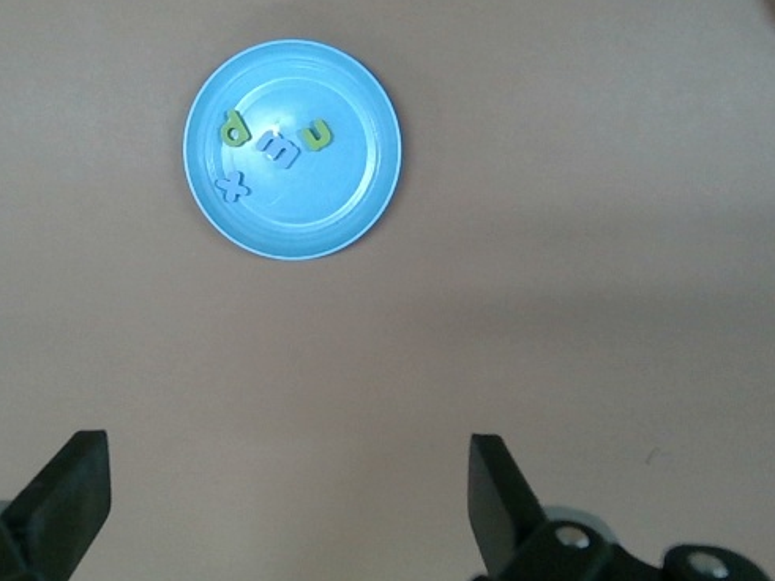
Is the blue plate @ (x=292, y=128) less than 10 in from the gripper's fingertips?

no

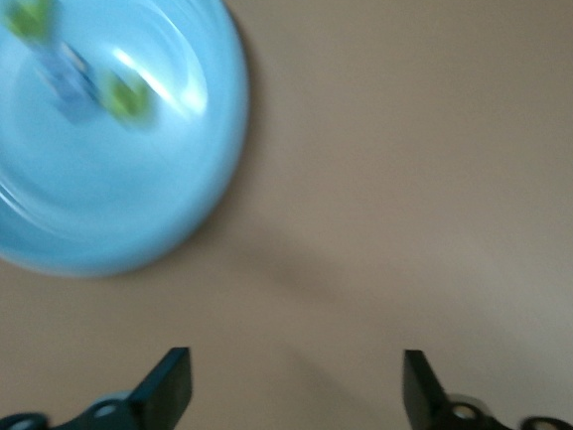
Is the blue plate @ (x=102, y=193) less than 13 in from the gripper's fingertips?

yes

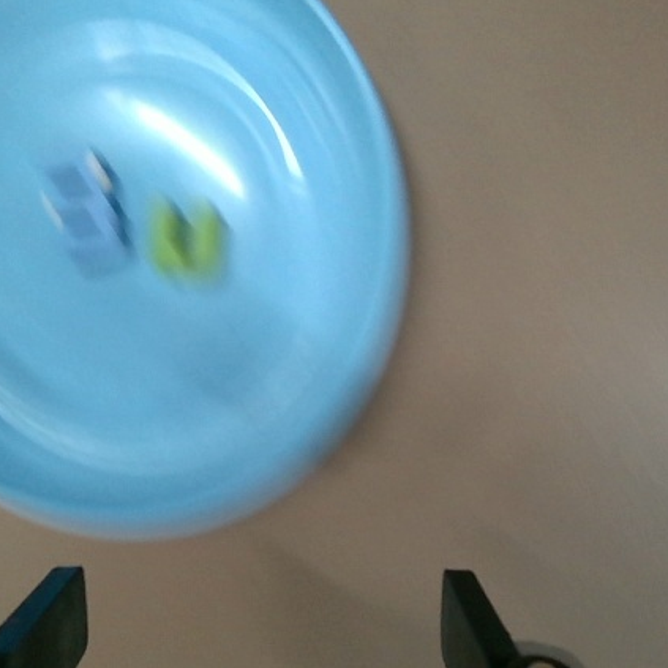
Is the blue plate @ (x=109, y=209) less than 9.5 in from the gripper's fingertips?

yes

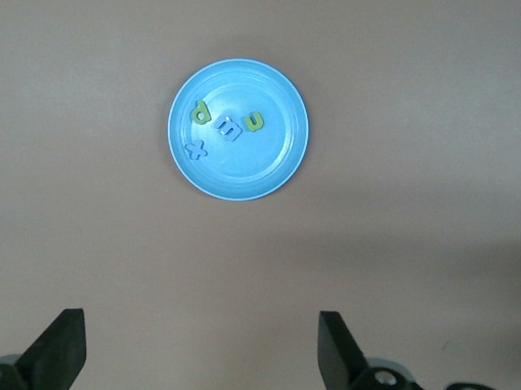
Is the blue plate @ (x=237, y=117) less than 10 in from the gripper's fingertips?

no

